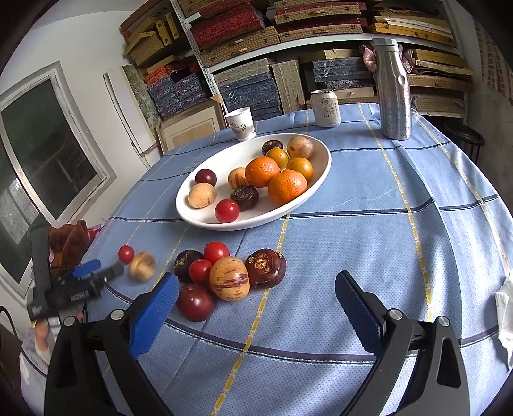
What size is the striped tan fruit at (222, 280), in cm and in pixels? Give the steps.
Actual size: about 3.7 cm
Edges: (208, 283), (248, 275)
Size in the image = sqrt((248 - 208)^2 + (283 - 275)^2) = 41 px
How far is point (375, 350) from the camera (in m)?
0.06
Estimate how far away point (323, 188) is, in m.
0.27
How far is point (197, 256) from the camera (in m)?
0.22
